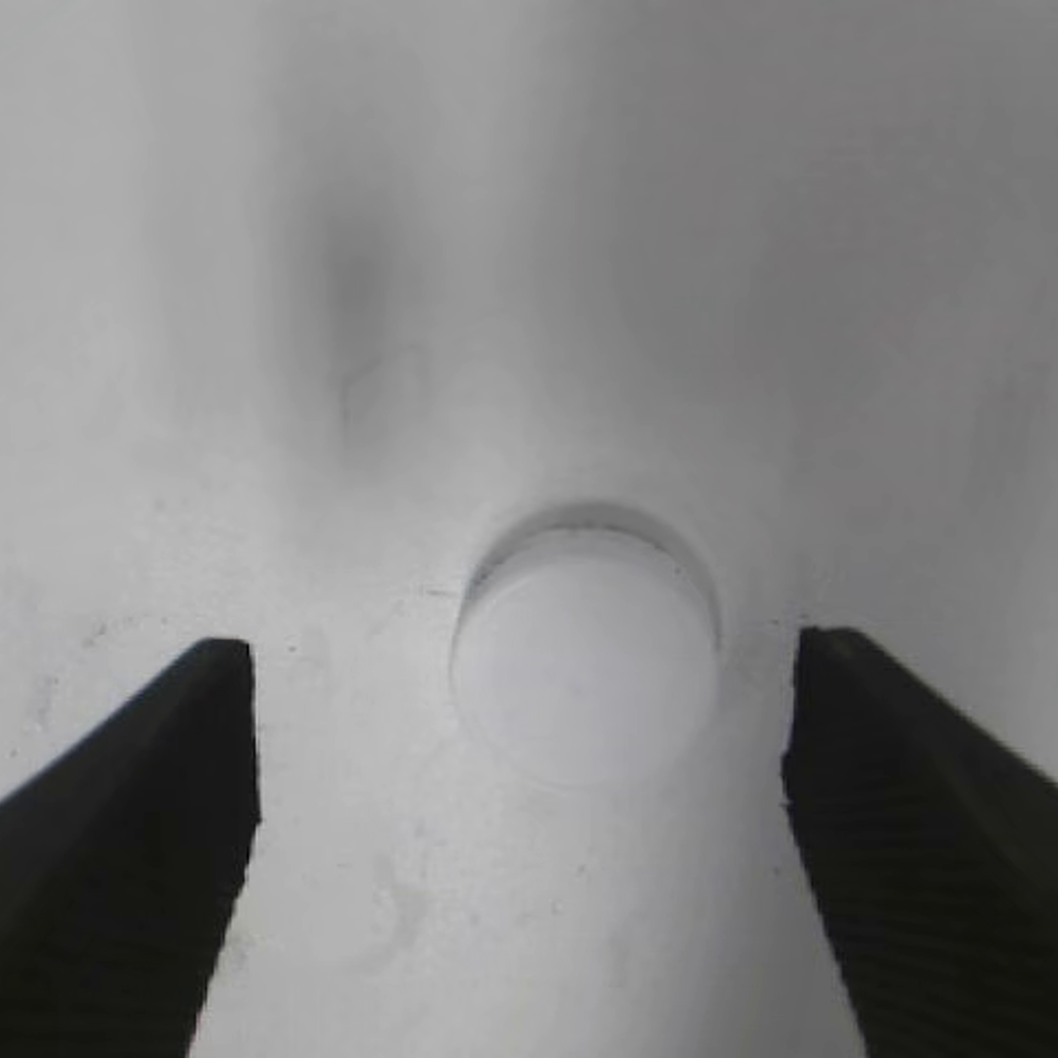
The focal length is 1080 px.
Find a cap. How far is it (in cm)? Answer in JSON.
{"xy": [587, 644], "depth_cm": 16.3}
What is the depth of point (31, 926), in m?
0.070
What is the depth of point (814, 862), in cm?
11.4
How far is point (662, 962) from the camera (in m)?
0.186
